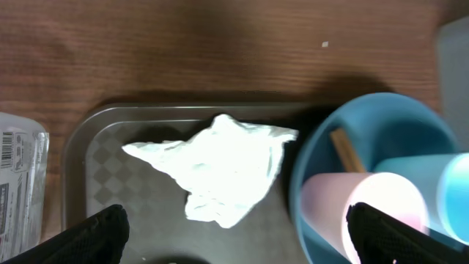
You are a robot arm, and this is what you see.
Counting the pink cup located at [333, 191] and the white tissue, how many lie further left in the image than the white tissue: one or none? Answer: None
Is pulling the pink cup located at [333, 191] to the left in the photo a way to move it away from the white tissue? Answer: No
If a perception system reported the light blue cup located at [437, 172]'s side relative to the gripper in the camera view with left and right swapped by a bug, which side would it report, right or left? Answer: Left
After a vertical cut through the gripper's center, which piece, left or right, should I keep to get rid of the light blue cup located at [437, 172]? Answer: Left
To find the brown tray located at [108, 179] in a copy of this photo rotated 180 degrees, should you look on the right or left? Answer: Right
